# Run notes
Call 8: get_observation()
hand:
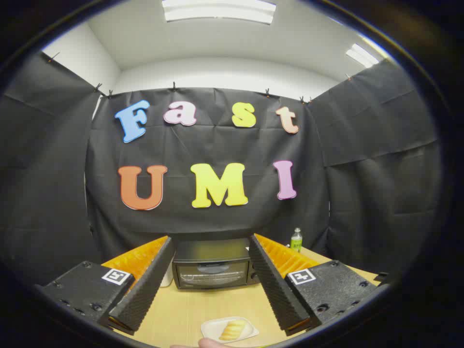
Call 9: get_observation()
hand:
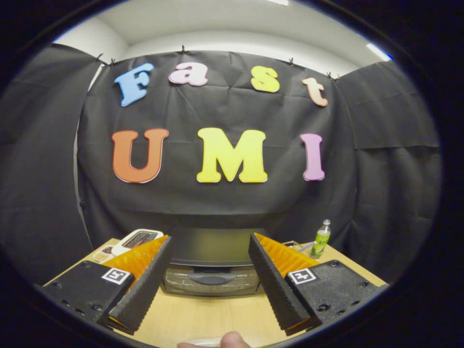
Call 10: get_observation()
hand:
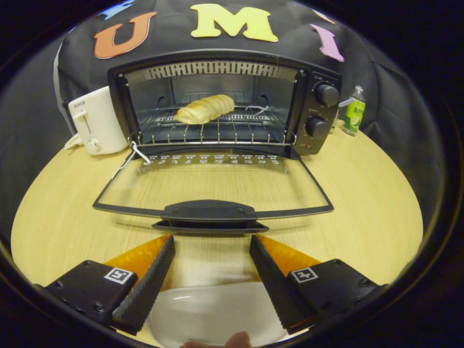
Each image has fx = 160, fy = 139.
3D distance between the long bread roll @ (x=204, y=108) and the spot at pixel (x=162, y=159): 4.8 inches
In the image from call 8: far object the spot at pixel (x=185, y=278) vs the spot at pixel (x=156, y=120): the spot at pixel (x=156, y=120)
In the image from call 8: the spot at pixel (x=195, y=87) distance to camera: 43.3 inches
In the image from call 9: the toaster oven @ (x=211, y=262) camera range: 11.7 inches
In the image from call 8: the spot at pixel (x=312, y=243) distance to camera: 39.8 inches
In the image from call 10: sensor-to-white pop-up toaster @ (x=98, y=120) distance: 7.0 inches
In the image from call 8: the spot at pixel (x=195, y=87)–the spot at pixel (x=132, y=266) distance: 55.1 inches
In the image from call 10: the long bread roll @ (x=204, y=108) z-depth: 7.8 inches
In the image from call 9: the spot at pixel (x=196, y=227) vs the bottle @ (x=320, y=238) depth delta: 7.1 inches
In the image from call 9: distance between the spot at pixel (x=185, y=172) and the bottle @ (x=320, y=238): 27.1 inches
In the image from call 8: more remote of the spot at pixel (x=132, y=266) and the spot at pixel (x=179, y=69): the spot at pixel (x=179, y=69)
